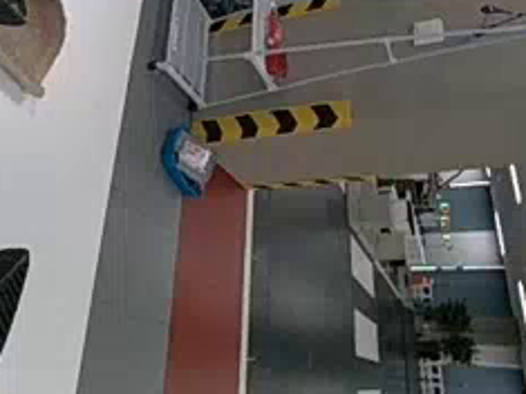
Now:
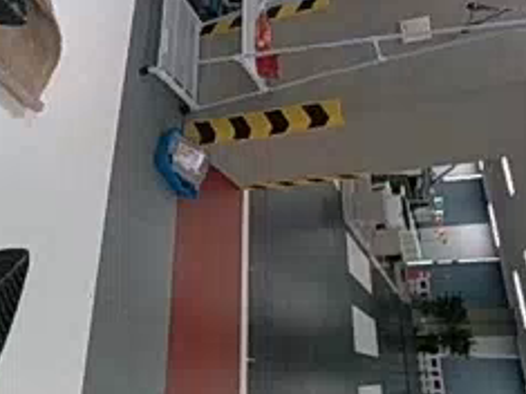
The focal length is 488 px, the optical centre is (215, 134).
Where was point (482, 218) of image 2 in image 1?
[488, 225]
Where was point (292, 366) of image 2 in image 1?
[292, 368]
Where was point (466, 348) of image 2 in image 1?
[468, 356]
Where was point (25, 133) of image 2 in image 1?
[29, 123]
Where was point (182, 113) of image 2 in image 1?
[189, 110]
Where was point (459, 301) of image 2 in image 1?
[463, 308]
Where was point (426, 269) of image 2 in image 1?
[430, 275]
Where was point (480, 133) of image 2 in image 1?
[490, 139]
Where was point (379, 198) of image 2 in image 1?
[384, 202]
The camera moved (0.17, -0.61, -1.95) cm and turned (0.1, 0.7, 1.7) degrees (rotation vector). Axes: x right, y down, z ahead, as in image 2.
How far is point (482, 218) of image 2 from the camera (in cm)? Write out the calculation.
In image 1: (488, 225)
Lens distortion: small
Corrected for the turn = (488, 225) rotated by (-0.1, -0.7, -1.7) degrees = (483, 217)
Shift in x = 483 − 482 = 1 px, too small to triangulate
Depth by eye ≈ 1137.2 cm
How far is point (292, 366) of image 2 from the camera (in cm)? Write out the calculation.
In image 1: (292, 368)
Lens distortion: small
Corrected for the turn = (292, 368) rotated by (-0.1, -0.7, -1.7) degrees = (293, 366)
Shift in x = 293 − 292 = 1 px, too small to triangulate
Depth by eye ≈ 357.5 cm
